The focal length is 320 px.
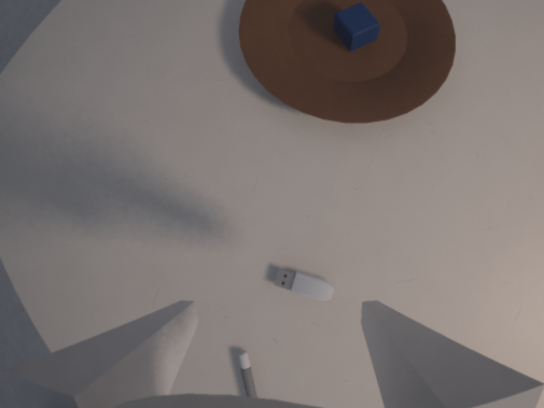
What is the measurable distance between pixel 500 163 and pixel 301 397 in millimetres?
232

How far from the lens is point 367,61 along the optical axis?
21.3 centimetres

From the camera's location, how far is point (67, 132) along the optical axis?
0.25m

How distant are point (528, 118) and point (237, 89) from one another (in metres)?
0.23

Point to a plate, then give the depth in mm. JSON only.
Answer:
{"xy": [318, 57], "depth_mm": 218}

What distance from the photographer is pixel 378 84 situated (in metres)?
0.21

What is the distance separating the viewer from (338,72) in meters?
0.21

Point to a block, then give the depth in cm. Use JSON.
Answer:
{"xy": [356, 26], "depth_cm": 19.1}

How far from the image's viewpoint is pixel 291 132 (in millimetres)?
222

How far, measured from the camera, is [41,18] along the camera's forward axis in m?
1.07

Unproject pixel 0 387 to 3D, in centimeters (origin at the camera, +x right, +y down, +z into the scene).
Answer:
(-136.7, 90.7, 101.3)

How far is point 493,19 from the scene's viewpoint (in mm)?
201

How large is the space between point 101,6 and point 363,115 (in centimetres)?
28.9

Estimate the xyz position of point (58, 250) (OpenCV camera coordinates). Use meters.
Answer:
(-0.196, 0.043, 0.249)

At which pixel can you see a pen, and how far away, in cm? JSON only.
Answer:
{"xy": [247, 374], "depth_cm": 21.0}

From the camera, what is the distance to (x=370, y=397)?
0.20m

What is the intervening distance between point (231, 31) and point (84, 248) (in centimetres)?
21.8

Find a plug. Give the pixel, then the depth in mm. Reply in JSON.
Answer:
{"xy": [304, 284], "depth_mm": 208}
